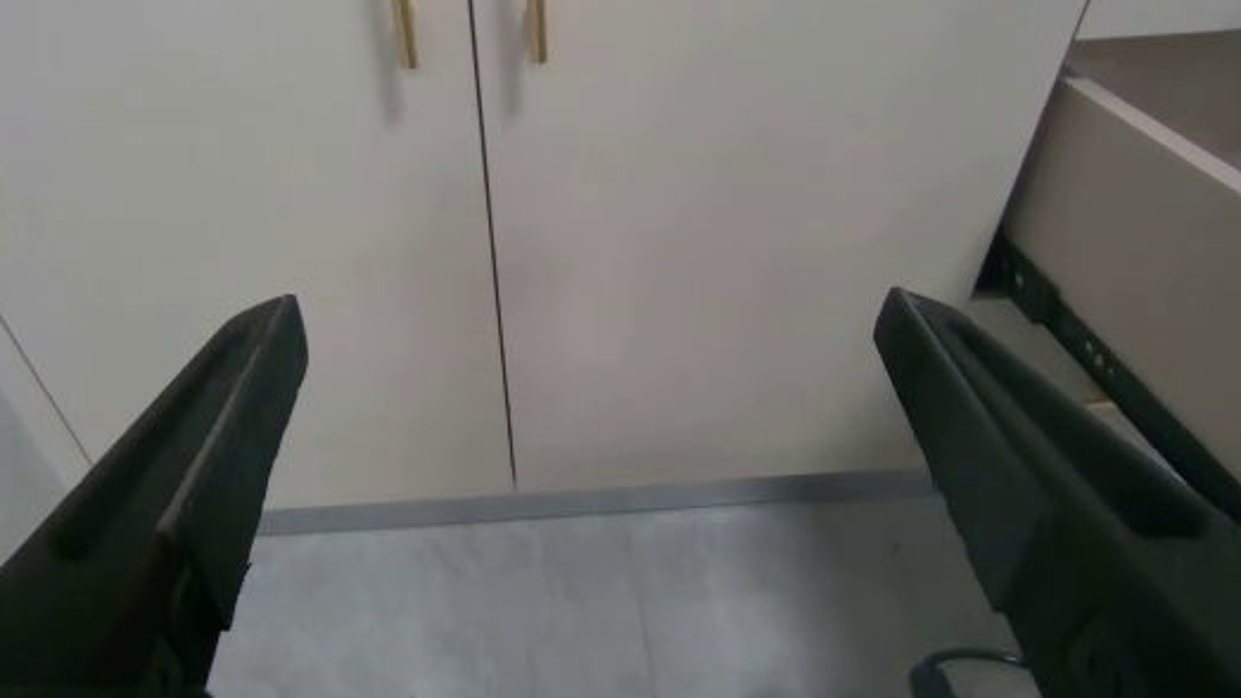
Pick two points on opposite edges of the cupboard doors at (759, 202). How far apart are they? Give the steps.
True span: about 40.7 cm
Opposite edges: (492, 202), (1002, 202)
Span in pixels = 1002 - 492 = 510 px
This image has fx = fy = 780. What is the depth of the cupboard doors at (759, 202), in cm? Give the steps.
Distance = focal length * true span / span in pixels = 780 * 40.7 / 510 = 62.2 cm
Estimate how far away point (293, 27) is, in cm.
50.0
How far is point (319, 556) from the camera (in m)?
0.89
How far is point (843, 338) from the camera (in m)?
0.70
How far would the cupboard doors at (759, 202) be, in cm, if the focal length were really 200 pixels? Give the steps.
Distance = focal length * true span / span in pixels = 200 * 40.7 / 510 = 16.0 cm
